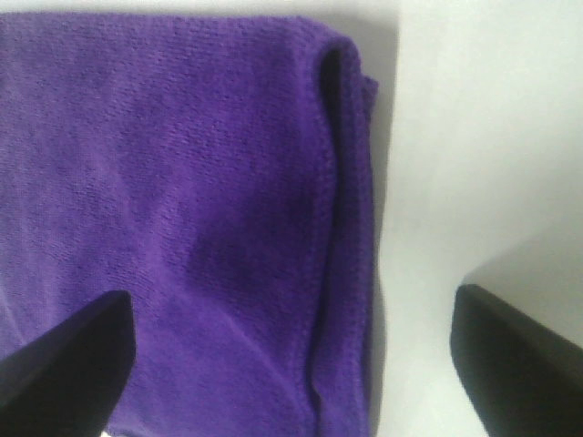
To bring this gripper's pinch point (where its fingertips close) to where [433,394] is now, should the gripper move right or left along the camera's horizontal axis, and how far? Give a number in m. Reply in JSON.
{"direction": "right", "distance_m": 0.035}

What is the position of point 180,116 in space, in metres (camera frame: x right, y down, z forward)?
(-0.028, -0.022, 0.116)

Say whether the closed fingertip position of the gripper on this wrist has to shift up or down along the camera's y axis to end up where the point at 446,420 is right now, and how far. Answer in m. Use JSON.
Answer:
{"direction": "down", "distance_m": 0.024}

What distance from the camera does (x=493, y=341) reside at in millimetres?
101

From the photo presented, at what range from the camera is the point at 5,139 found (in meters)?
0.147

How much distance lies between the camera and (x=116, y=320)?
108 millimetres

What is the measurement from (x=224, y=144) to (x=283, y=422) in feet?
0.267

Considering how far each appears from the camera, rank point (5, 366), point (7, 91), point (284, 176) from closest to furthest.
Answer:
point (5, 366) → point (284, 176) → point (7, 91)

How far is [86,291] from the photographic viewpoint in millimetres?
152

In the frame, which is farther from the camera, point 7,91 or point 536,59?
point 7,91

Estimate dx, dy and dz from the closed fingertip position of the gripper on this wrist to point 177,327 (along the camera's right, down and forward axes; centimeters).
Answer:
(-3.5, 0.6, 1.7)

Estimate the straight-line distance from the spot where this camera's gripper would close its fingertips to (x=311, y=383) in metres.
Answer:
0.019

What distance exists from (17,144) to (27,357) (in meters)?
0.088

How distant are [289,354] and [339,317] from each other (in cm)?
1.8

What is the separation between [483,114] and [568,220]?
0.027 meters

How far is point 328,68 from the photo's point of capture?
96mm

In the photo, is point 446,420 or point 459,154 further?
point 446,420

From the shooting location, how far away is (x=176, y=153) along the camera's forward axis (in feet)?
0.393

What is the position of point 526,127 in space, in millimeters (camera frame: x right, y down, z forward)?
(45, -15, 88)

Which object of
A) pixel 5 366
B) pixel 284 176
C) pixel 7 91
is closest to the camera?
pixel 5 366

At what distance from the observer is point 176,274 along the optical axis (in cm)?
13.0

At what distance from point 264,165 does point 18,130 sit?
0.087m

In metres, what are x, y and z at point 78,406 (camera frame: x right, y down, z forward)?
(-0.043, 0.041, 0.092)

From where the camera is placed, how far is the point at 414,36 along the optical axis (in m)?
0.091

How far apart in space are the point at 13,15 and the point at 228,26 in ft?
0.229

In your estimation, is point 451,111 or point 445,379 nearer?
point 451,111

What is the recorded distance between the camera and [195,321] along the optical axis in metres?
0.133
